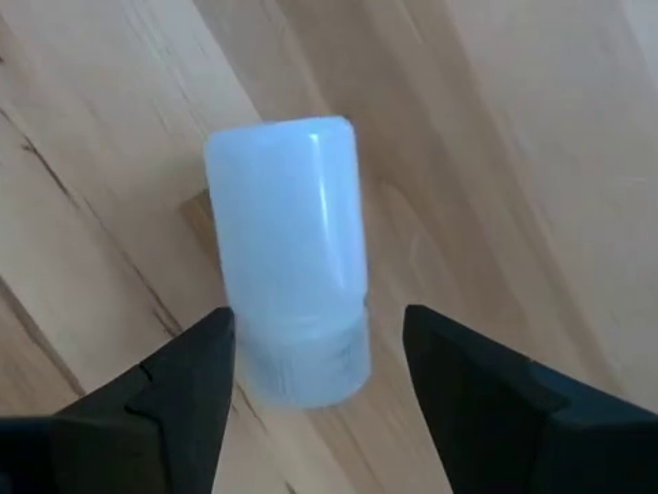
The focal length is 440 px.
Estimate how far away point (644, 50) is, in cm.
10.8
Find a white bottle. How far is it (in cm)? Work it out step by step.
Position in the image: (289, 254)
Endpoints: (277, 122), (308, 407)
Size in the image = √((308 − 277)² + (407 − 122)²) = 287 px
Actual size ≈ 6.4 cm
Distance from the camera = focal length × actual size / size in the image = 440 × 6.4 / 287 = 9.8 cm
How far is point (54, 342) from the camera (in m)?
0.132
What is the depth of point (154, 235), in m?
0.124
